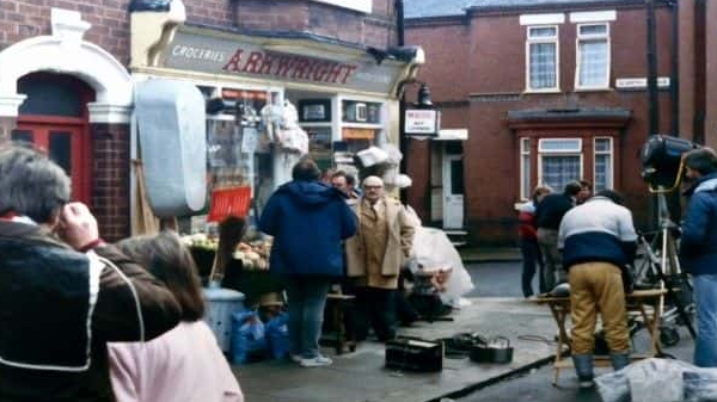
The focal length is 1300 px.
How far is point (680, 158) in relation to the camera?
12.5m

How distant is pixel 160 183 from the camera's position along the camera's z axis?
11.3m

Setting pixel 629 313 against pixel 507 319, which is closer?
pixel 629 313

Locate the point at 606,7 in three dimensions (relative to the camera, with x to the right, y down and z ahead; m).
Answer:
(5.84, -4.56, 30.67)

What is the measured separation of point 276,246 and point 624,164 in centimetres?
2064

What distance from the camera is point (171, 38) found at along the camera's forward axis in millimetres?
11682

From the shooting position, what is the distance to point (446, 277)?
14.6 metres

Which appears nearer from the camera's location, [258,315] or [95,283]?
[95,283]

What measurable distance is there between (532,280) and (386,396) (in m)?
9.35

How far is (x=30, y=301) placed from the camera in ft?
10.6

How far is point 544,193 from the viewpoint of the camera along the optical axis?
16.9 m

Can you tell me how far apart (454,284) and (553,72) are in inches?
680

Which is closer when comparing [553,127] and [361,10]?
[361,10]

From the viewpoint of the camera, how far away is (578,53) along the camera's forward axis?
30989 millimetres

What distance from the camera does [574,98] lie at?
30958mm

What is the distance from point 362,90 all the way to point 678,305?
16.8 ft

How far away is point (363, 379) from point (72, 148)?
3.30 m

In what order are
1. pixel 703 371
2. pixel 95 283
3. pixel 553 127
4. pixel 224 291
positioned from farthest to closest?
pixel 553 127 → pixel 224 291 → pixel 703 371 → pixel 95 283

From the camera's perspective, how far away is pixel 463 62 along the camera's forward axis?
106 ft

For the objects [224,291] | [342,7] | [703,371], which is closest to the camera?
[703,371]

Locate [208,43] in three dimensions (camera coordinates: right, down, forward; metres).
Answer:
(-1.42, -1.50, 12.38)

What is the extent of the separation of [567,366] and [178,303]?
7.13 metres

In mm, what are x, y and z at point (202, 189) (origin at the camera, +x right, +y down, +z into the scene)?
(-1370, -105, 11469)
